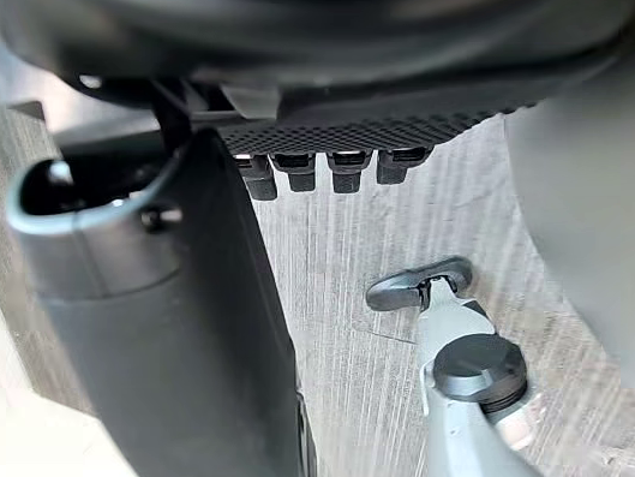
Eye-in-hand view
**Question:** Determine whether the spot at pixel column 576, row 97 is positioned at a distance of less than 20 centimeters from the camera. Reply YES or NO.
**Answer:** YES

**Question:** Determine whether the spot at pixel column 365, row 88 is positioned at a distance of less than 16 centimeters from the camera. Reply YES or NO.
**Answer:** YES

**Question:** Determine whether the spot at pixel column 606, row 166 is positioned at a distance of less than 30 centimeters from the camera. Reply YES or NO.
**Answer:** YES

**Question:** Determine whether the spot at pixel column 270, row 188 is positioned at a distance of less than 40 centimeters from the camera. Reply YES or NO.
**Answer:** YES

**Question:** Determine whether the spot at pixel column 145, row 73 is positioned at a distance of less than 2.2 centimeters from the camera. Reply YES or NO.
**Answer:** NO

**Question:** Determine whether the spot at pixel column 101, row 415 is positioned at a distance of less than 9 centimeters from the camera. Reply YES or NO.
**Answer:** YES

